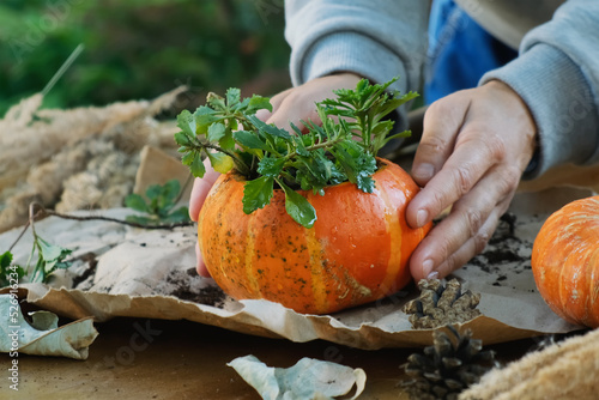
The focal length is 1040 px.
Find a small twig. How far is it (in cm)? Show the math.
Location: (109, 219)
Edge pixels: (31, 205), (191, 225)
Apparent size = √((191 − 31)² + (225 − 205)²) = 161 px
Physical size ≈ 13.5 cm
Depth = focal length × physical size / apparent size = 1040 × 13.5 / 161 = 87.2 cm
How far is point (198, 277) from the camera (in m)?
0.837
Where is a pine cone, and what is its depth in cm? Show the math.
Location: (441, 304)
Edge pixels: (404, 309), (479, 300)
Apparent size = √((479 − 404)² + (309 − 300)²) = 76 px
Physical size ≈ 5.2 cm
Depth = focal length × physical size / apparent size = 1040 × 5.2 / 76 = 71.2 cm
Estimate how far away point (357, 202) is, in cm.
73.5
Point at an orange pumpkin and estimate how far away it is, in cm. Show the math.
Location: (315, 253)
Edge pixels: (200, 248), (425, 234)
Apparent size = √((425 − 200)² + (248 − 234)²) = 225 px
Physical size ≈ 16.0 cm
Depth = focal length × physical size / apparent size = 1040 × 16.0 / 225 = 74.0 cm
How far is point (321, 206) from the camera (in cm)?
73.0
